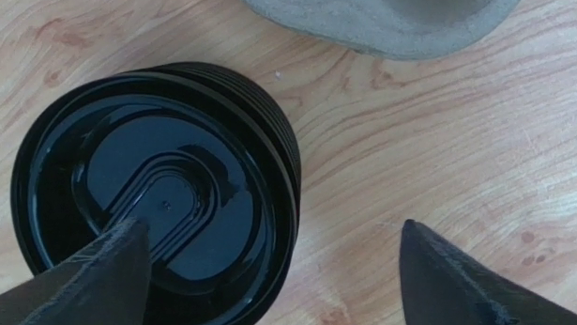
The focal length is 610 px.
Camera-to-spot at (56, 212) range (mm)?
Around 195 millimeters

Guess how far the spot at (425, 208) is from the lens. Give it in mm.
Around 267 millimeters

Quick one: depth of the spot at (92, 265) (mm)?
Around 108 millimeters

How much distance separates the camera from the spot at (119, 106) (mm)?
Around 178 millimeters

Along the viewing direction, how far away is the spot at (530, 317) (mm)?
Around 88 millimeters

Quick one: depth of the spot at (242, 241) (mm)?
Around 198 millimeters

Depth reading at the spot at (79, 199) (mm)?
Around 199 millimeters

